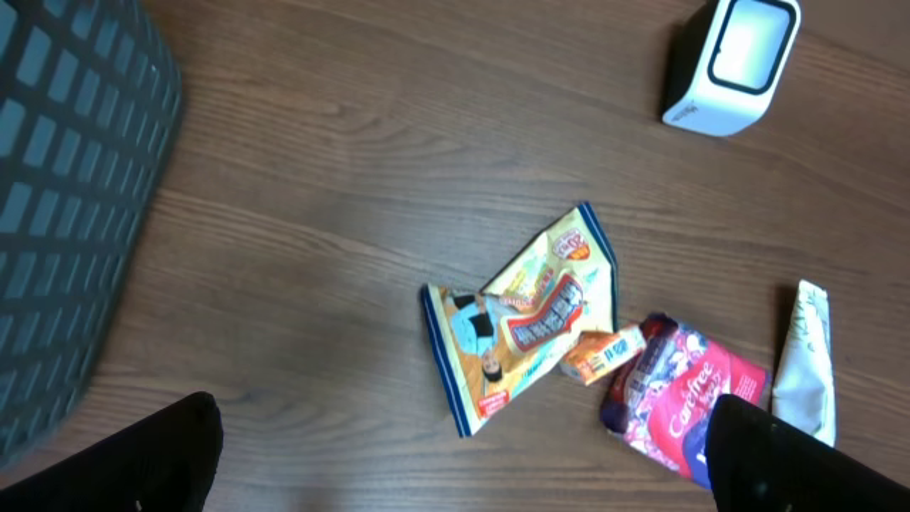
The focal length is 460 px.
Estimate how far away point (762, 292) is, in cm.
52.1
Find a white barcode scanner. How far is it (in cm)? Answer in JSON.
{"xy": [734, 40], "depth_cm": 43.4}
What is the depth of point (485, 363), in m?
0.399
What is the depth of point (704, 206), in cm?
51.2
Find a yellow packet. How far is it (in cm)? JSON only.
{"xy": [506, 329], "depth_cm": 42.0}
